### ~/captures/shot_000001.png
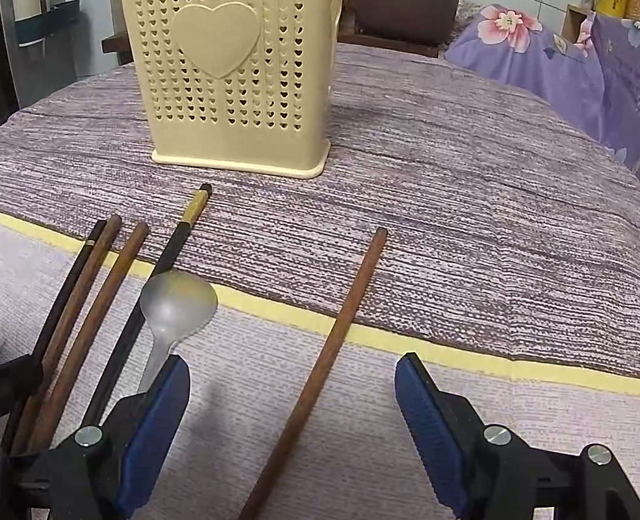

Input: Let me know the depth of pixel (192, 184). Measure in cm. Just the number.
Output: 24.6
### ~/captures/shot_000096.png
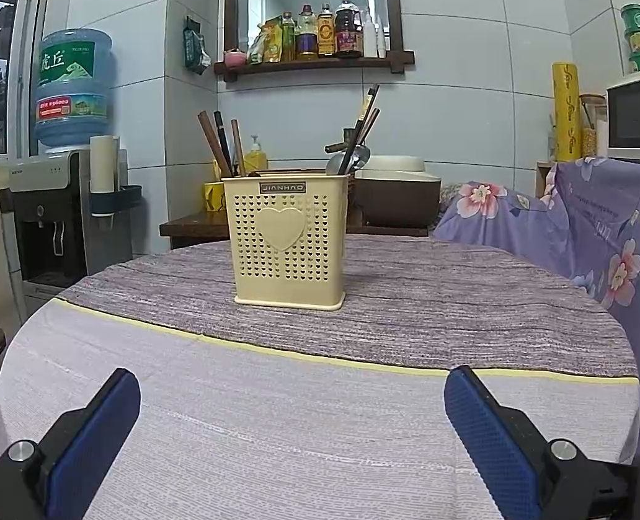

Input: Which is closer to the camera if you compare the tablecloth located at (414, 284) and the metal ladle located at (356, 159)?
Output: metal ladle
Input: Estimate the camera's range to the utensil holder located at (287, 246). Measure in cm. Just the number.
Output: 43.1
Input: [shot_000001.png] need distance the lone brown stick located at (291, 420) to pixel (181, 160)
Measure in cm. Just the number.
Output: 20.5
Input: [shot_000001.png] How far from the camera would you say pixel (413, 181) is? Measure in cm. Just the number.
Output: 26.2
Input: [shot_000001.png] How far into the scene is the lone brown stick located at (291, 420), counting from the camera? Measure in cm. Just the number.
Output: 13.7
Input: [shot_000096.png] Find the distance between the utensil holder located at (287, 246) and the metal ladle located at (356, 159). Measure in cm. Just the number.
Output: 13.2
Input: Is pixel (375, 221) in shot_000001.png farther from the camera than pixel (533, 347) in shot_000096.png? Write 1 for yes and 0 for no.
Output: 0
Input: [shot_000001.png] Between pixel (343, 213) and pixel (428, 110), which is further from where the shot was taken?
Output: pixel (428, 110)
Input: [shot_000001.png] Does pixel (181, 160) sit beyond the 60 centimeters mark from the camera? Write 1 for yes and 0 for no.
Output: 0
